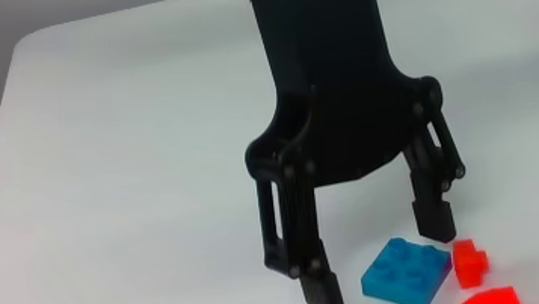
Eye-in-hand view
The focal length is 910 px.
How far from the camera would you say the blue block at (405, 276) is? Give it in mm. 414 millimeters
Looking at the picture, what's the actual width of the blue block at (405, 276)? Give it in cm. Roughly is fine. 3 centimeters
